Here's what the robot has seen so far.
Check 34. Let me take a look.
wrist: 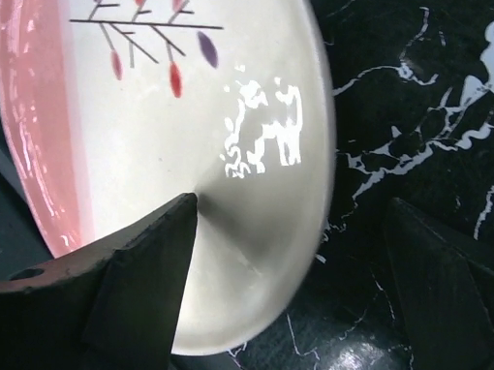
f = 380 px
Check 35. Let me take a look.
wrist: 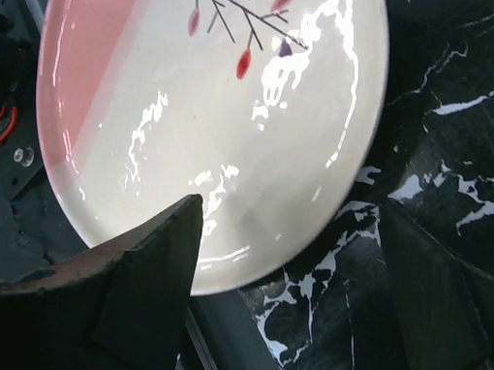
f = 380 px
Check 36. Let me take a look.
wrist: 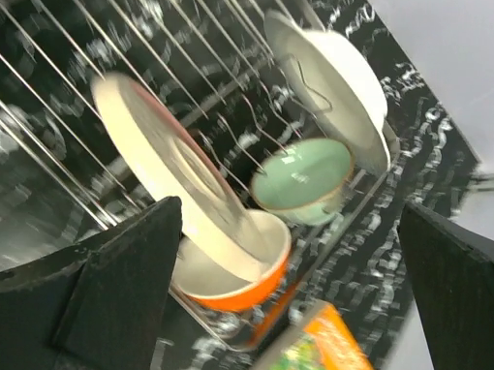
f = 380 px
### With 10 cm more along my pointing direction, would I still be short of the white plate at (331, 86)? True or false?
True.

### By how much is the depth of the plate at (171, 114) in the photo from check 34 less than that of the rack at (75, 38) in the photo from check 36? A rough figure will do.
24 cm.

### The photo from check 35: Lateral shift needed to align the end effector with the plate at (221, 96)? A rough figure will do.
3 cm left.

